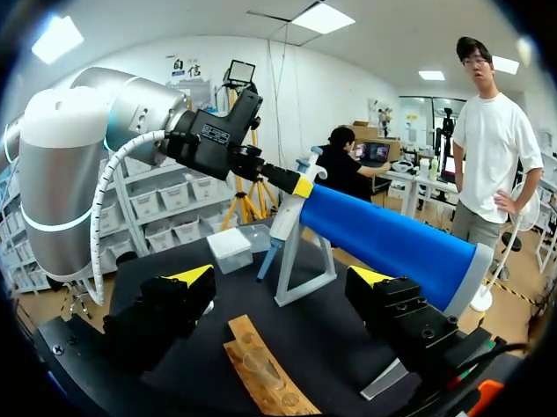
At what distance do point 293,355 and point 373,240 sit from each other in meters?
0.26

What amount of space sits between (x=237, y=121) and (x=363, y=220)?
18.3cm

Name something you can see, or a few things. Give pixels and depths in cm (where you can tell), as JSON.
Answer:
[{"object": "wooden rack", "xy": [260, 367]}, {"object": "pipette", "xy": [282, 223], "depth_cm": 26.9}]

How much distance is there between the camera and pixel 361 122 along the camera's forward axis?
3223 millimetres

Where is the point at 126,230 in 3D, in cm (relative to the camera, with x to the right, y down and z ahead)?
(-159.1, 24.0, 144.9)

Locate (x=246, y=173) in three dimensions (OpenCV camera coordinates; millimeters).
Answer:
(-36, -39, 205)

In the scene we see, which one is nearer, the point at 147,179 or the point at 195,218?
the point at 147,179

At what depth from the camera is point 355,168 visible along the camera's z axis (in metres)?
1.38

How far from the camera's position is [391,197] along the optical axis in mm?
2795

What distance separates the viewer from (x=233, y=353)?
0.26m

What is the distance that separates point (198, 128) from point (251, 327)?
28.7 cm

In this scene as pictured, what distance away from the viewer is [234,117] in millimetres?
183

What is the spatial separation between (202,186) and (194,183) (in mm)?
93

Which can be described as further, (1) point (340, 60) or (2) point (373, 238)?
(1) point (340, 60)

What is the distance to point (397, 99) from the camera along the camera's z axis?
3.98 meters

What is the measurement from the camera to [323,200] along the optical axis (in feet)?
0.87

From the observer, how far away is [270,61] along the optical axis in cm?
204.5

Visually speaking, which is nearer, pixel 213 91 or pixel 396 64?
pixel 213 91
